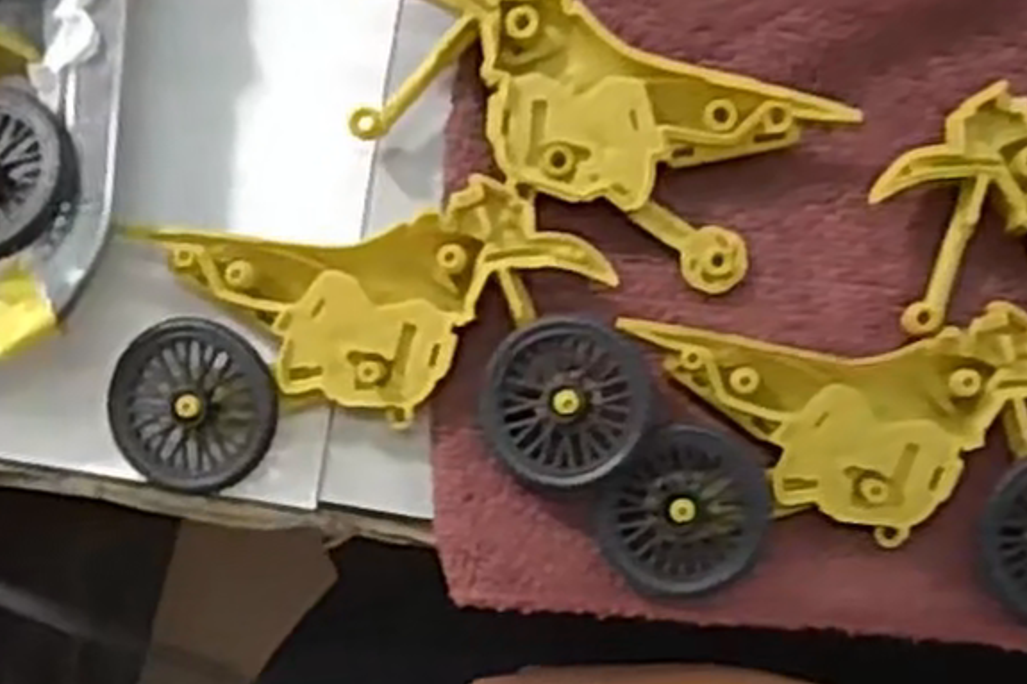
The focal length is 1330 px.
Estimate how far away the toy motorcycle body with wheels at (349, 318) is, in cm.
29.4
